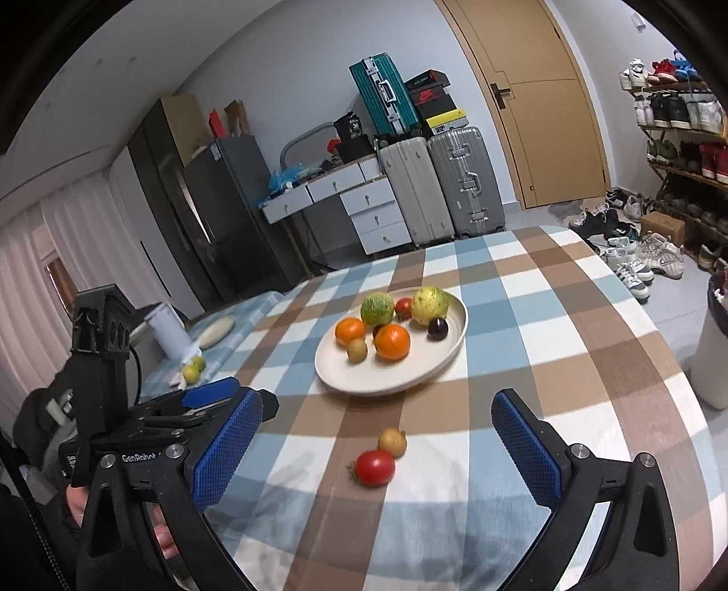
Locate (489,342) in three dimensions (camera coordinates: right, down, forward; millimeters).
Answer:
(127, 30, 297)

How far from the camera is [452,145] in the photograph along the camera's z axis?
1416 mm

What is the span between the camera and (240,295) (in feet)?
8.145

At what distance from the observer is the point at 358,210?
180.9 centimetres

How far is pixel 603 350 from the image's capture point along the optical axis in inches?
8.35

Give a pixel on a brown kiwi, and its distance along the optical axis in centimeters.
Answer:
(392,442), 21.2 centimeters

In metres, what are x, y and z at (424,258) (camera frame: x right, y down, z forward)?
(0.099, -0.119, 0.575)

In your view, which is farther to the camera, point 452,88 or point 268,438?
point 452,88

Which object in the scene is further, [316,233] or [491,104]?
[316,233]

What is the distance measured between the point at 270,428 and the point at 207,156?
231.5 centimetres

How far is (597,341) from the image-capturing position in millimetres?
225

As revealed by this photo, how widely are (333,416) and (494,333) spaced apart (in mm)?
206

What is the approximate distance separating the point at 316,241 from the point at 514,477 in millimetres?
2480

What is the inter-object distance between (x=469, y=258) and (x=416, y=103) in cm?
159.4

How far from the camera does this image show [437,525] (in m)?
0.155

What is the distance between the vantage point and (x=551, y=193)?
1.844m

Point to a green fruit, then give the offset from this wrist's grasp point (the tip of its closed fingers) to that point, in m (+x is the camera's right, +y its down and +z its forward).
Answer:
(194, 371), offset (-0.551, 0.132, 0.568)

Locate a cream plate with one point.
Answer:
(410, 378)

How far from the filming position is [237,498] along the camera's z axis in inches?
8.81

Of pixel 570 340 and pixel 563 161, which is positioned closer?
pixel 570 340

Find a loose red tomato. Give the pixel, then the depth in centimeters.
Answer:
[374,467], 19.2 centimeters
